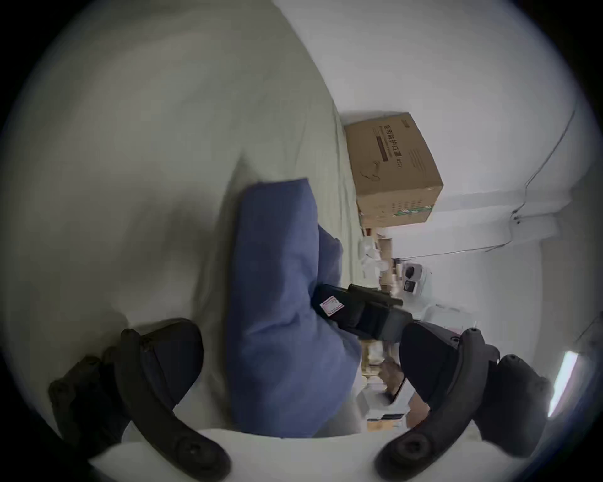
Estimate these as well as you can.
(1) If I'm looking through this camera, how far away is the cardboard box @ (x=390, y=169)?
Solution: 84.4 cm
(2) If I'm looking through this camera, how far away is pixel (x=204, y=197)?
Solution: 9.2 cm
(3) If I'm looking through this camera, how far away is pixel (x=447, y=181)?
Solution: 149.8 cm
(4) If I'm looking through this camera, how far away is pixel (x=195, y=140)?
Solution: 8.2 cm
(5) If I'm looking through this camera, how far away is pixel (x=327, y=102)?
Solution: 58.4 cm
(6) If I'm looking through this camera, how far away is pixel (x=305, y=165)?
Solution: 23.9 cm
